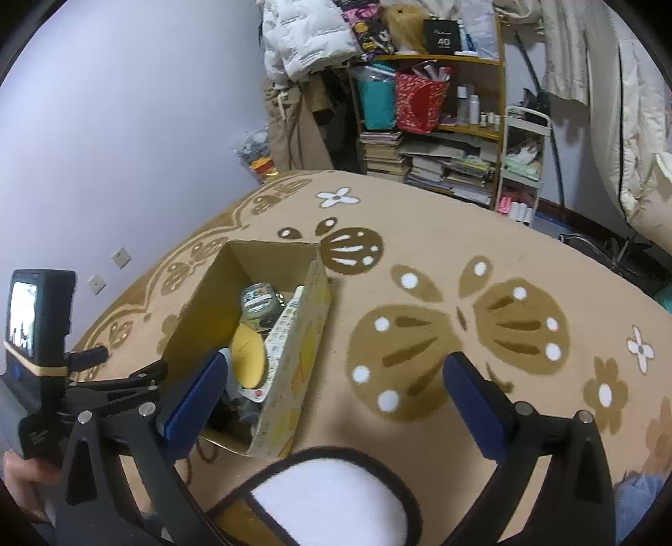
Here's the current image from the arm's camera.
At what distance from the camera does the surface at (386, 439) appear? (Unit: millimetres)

around 238mm

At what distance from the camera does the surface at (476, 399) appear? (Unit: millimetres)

around 75mm

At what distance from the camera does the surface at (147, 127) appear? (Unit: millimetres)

around 821mm

